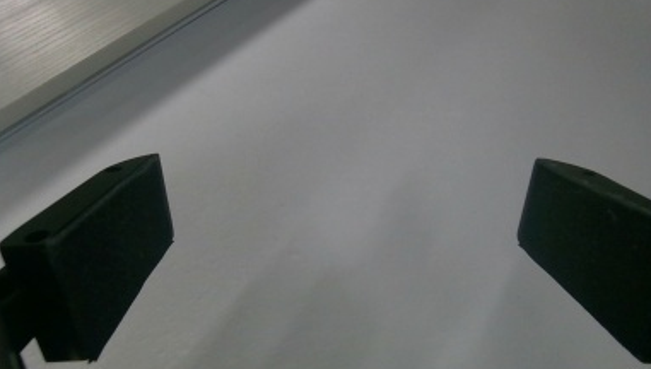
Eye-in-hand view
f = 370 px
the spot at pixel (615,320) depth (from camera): 6.7 cm.
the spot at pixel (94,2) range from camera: 20.8 cm.
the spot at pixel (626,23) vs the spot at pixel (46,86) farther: The spot at pixel (626,23).
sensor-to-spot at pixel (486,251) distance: 14.6 cm.
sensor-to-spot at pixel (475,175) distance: 16.5 cm.
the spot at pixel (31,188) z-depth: 15.8 cm.
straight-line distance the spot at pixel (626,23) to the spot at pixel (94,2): 31.7 cm.
